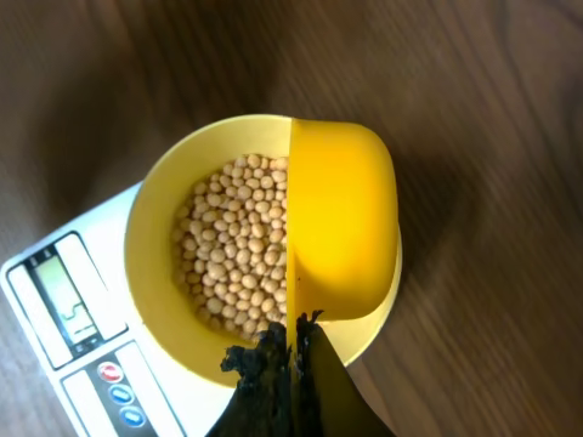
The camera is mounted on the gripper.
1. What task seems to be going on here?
A yellow scoop seems to be used to move small round beans into or out of a bowl on a scale.
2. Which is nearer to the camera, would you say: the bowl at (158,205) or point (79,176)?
the bowl at (158,205)
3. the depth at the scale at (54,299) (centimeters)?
23.1 centimetres
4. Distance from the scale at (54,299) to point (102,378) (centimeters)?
5.5 centimetres
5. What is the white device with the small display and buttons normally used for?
Weighing things
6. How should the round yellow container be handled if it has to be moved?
Keep it level and lift it gently so that nothing inside spills.
